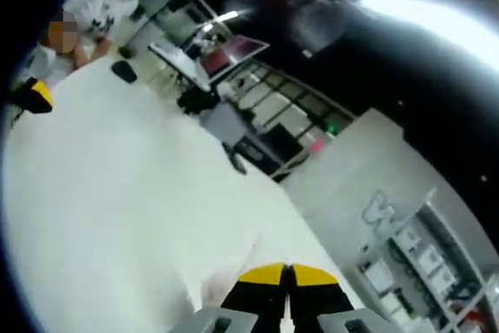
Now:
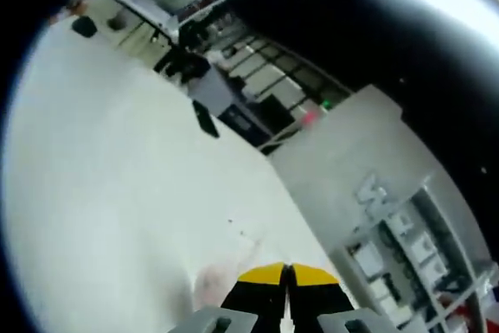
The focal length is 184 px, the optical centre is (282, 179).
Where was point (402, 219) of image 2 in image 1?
[409, 235]
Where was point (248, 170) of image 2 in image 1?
[271, 200]
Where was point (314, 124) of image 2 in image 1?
[322, 150]
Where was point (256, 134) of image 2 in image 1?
[267, 163]
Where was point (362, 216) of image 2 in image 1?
[371, 236]
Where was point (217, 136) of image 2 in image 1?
[245, 173]
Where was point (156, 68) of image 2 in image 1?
[186, 112]
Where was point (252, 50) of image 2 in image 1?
[258, 79]
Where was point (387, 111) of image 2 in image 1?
[389, 132]
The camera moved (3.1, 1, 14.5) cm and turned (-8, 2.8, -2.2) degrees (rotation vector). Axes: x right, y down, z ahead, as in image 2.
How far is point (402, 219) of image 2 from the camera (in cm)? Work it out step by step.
In image 1: (409, 235)
Lens distortion: too large to triangulate
Depth by eye ≈ 171.8 cm
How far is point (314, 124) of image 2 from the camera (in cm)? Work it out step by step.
In image 1: (322, 150)
Lens distortion: small
With the camera's turn undone = (322, 150) rotated by (8, -2.8, 2.2) degrees = (315, 125)
Shift in x = 315 - 314 = 1 px, too small to triangulate
Depth by eye ≈ 272.5 cm
